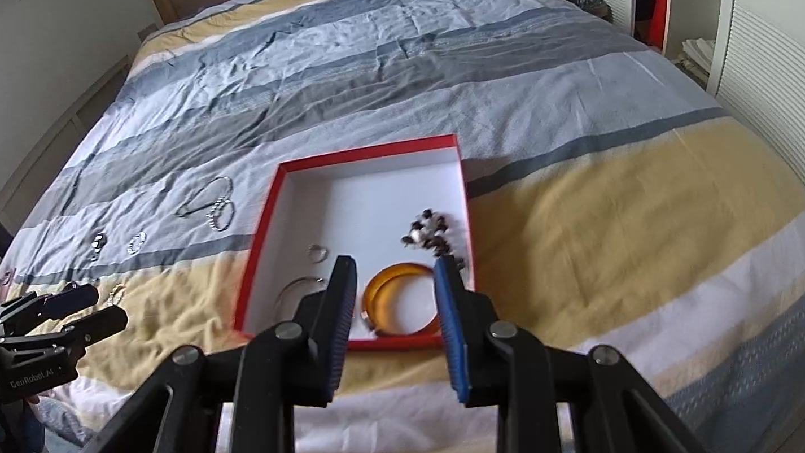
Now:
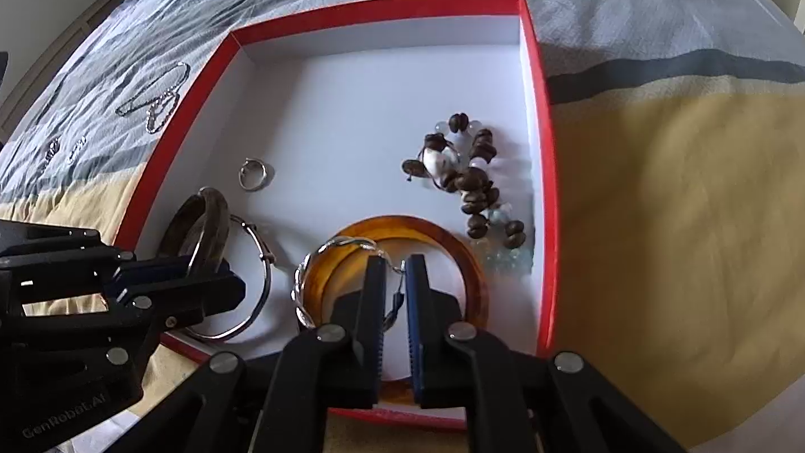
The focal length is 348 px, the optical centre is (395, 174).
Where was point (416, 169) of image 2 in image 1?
[409, 240]
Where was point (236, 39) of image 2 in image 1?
[283, 169]
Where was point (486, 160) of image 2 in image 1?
[443, 231]
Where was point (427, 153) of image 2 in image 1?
[413, 231]
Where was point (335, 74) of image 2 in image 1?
[352, 190]
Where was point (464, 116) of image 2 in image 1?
[429, 210]
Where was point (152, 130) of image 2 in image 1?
[219, 229]
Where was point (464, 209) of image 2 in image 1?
[434, 255]
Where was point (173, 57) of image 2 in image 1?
[210, 170]
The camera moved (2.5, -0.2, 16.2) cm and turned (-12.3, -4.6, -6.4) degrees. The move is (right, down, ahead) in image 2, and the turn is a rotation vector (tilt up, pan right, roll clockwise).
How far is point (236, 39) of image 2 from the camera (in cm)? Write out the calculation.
Same point in image 1: (283, 169)
Lens distortion: too large to triangulate
Depth ≈ 22.7 cm
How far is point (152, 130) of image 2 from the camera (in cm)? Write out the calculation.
Same point in image 1: (219, 229)
Lens distortion: too large to triangulate
Depth ≈ 25.0 cm
